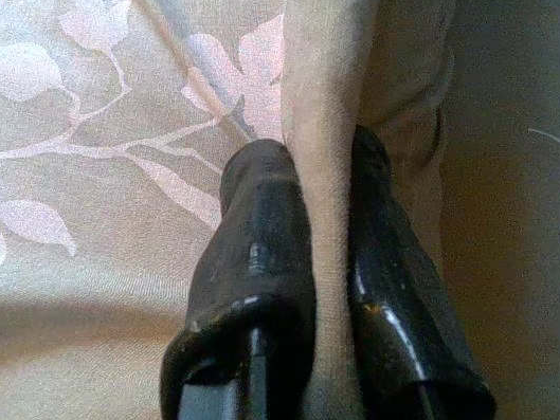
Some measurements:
Under 20 centimetres from the camera, the point at 170,62?
Yes
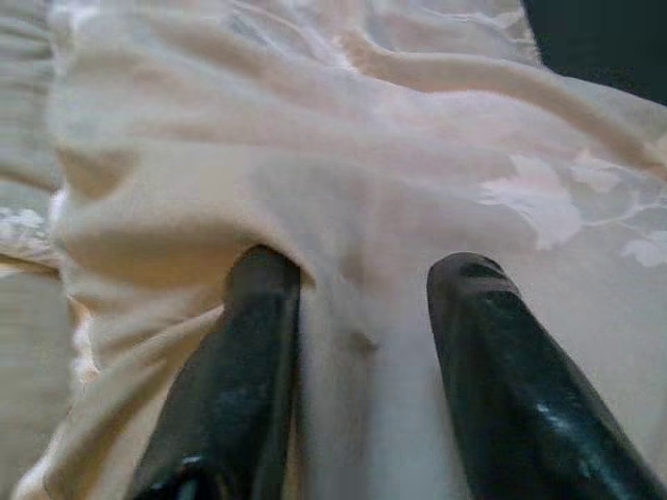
Under 20 centimetres from the camera, the point at 164,199?
Yes
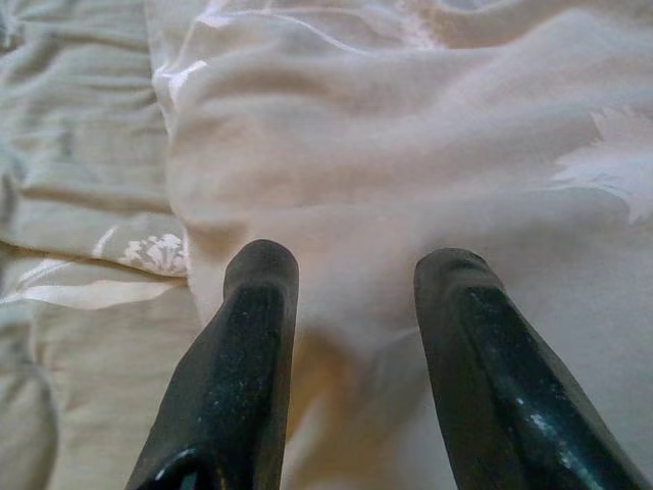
Under 11 centimetres from the camera, the point at 310,154?
No
